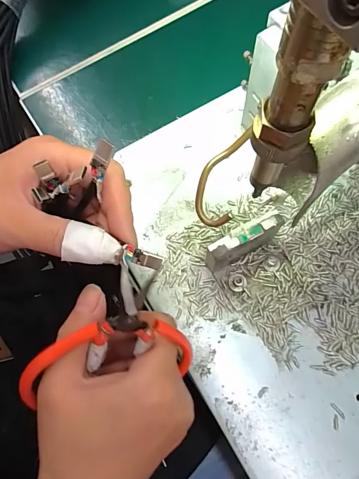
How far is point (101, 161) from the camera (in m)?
0.157
